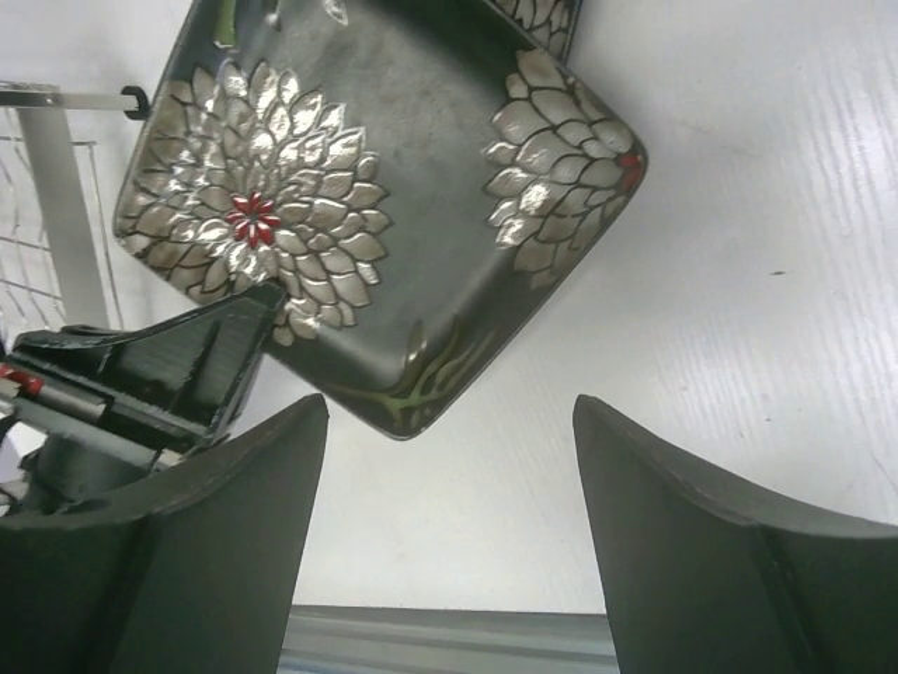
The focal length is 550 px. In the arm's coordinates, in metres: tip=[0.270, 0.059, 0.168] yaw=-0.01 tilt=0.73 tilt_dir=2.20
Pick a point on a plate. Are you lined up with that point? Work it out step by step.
Plate: at (390, 160)
Where the gripper would land if lowered straight down: (593, 292)
Gap right in the picture ≈ -0.079 m
Gap up in the picture ≈ 0.065 m
Picture right, in the arm's axes = (cos(yaw), sin(yaw)) = (cos(-0.01), sin(-0.01)) = (1.000, -0.010)
Picture up, in the arm's axes = (-sin(yaw), cos(yaw)) = (0.010, 1.000)
Move = gap right * picture right + gap up * picture up = -0.079 * (1.000, -0.010) + 0.065 * (0.010, 1.000) = (-0.078, 0.066) m
Target = tip + move = (0.270, 0.059) + (-0.078, 0.066) = (0.192, 0.125) m
Length of the move = sqrt((-0.078)^2 + 0.066^2) = 0.102 m
Lined up (within 0.02 m)? 0.102 >= 0.02, so no
